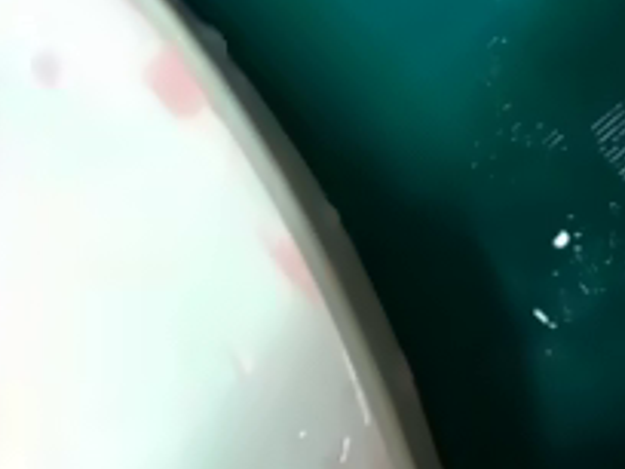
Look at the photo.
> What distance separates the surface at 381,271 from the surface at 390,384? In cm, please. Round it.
1
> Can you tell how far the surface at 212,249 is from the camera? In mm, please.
100
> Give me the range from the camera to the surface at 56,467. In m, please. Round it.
0.11
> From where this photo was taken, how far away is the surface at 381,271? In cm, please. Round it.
9
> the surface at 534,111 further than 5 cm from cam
Yes.
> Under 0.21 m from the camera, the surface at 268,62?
Yes.
